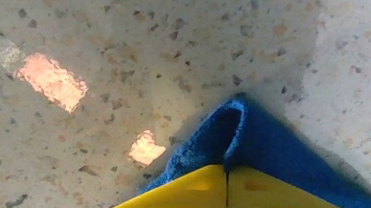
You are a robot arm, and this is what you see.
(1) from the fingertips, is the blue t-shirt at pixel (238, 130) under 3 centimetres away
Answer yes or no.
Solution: Yes
